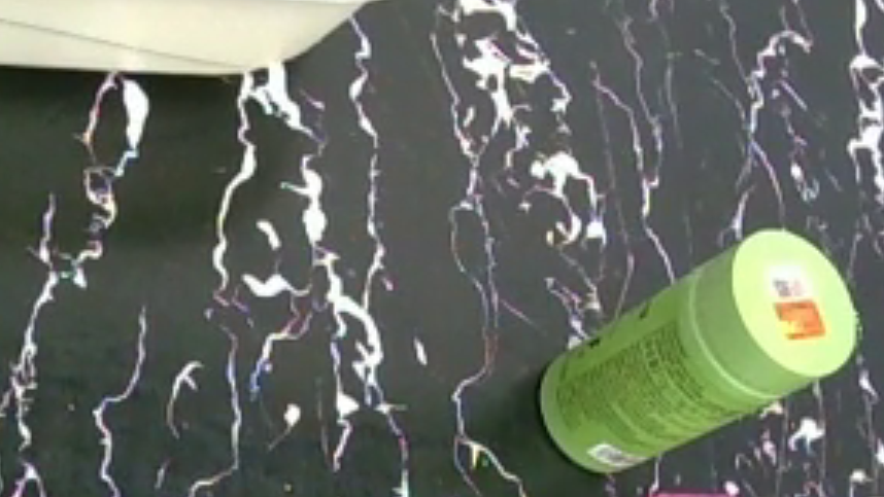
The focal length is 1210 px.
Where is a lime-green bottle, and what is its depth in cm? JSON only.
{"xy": [755, 322], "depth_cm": 36.0}
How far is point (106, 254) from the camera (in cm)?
40.2
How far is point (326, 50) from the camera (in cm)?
46.8
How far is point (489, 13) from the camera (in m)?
0.510
